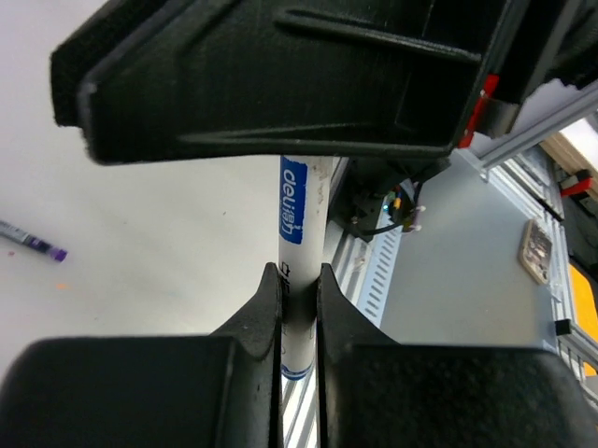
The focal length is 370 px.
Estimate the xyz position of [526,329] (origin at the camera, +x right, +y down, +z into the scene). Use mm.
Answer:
(373, 176, 609)

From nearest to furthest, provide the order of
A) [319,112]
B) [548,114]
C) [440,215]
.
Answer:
[319,112] < [440,215] < [548,114]

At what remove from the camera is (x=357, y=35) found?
72mm

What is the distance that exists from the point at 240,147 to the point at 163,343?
41 mm

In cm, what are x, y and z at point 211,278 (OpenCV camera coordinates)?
(-8.8, 5.0, 34.7)

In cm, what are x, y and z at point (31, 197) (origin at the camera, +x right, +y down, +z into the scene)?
(-21.9, -2.3, 29.1)

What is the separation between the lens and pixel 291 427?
32.8 centimetres

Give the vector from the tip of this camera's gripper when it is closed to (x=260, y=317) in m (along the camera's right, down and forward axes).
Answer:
(-0.010, 0.005, -0.055)

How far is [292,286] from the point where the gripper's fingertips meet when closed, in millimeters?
21

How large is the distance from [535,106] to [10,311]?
31.74 inches

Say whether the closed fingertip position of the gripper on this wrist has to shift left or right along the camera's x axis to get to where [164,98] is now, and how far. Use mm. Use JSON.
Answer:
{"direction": "left", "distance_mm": 19}

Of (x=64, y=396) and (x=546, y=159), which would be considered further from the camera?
(x=546, y=159)

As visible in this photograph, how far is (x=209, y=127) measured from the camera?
62 millimetres

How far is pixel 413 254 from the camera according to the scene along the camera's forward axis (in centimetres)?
52.5

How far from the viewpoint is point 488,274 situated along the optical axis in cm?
61.3

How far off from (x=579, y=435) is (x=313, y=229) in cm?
9.1

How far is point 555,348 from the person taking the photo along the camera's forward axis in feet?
2.087

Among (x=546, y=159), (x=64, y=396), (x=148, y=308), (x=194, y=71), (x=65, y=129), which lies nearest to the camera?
(x=64, y=396)

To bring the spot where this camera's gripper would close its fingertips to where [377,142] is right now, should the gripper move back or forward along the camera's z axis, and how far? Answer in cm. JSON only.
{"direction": "back", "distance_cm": 6.4}

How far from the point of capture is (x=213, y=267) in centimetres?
35.3

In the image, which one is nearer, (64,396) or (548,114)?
(64,396)

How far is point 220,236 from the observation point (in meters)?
0.371

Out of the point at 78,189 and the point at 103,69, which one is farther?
the point at 78,189

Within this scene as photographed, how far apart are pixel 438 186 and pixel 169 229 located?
47.3cm

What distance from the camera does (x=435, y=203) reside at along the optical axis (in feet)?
2.014

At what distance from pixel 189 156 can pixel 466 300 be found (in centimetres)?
57.1

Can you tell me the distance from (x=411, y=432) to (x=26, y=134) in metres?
0.382
